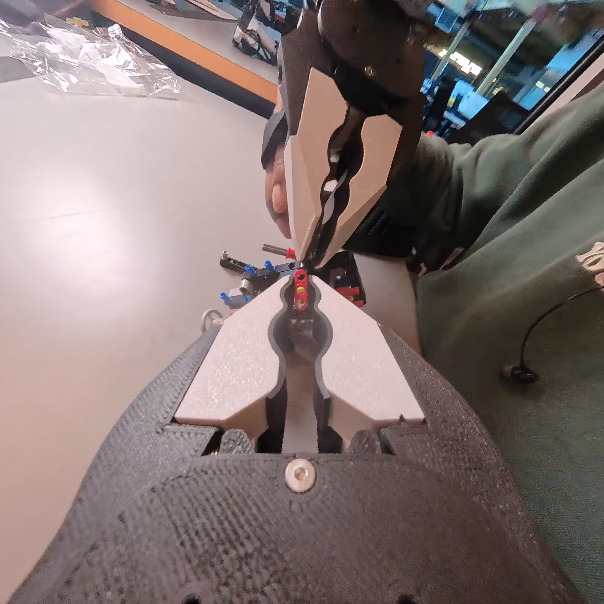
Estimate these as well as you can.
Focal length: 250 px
(1) Give me the range from the camera to the spot at [147, 294]. Tell me briefly.
Solution: Roughly 0.204 meters.
(2) Which is nearer in depth, the spot at [377, 412] or the spot at [445, 273]? Tell me briefly.
Solution: Looks like the spot at [377, 412].
(3) Seen from the camera, which is farther off, the spot at [555, 359] or the spot at [586, 163]? Tell me briefly.
Solution: The spot at [586, 163] is the more distant one.
